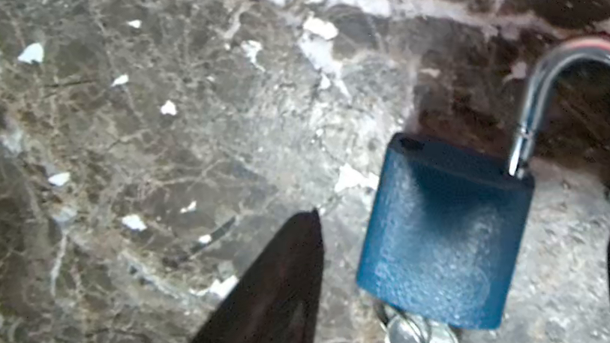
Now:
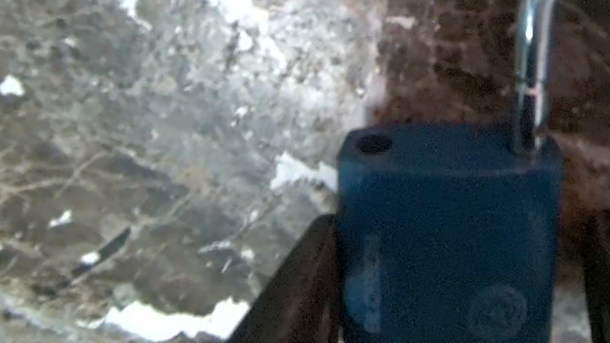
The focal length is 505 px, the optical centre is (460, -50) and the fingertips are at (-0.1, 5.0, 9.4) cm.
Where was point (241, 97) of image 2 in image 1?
[320, 122]
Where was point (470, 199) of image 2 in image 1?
[472, 194]
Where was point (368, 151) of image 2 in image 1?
[404, 146]
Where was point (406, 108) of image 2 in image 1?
[431, 135]
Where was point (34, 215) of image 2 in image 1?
[171, 203]
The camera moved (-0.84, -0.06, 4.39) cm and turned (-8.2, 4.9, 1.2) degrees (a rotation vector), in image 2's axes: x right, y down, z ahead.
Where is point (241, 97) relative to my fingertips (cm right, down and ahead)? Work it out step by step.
Same point in image 1: (320, 122)
Lens distortion: small, but non-square pixels can throw off triangulation
Depth ≈ 9.4 cm
Right of the camera = (x − centre x) × depth ÷ focal length = (241 − 460) × 9.4 ÷ 505 = -4.1 cm
Down from the camera = (y − centre y) × depth ÷ focal length = (97 − (-50)) × 9.4 ÷ 505 = 2.7 cm
Offset = (right, down, depth) − fingertips = (-4.1, 2.7, 9.4) − (-0.1, 5.0, 9.4) = (-4.0, -2.3, 0.0) cm
Would the fingertips close on that exact spot? no
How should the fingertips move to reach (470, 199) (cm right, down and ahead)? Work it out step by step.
Same point in image 1: (472, 194)
Lens distortion: small
With the camera's turn undone = (472, 194) rotated by (8.2, -4.9, -1.2) degrees = (433, 110)
Parallax in y = 110 − 199 = -89 px
Pixels from centre = 110 − (-50) = 160 px
Depth = (focal length × move down − pixels from centre × move ahead) ÷ parallax = (505 × (-0.06) − 160 × 4.39) ÷ (-89) = (-30.3 − 702.4) ÷ (-89) = -732.7 ÷ (-89) = 8.2 cm
Right of the camera ≈ 0.2 cm
Down from the camera ≈ 3.8 cm
Offset = (right, down, depth) − fingertips = (0.2, 3.8, 8.2) − (-0.1, 5.0, 9.4) = (0.3, -1.2, -1.2) cm
Would the fingertips close on that exact spot? maybe
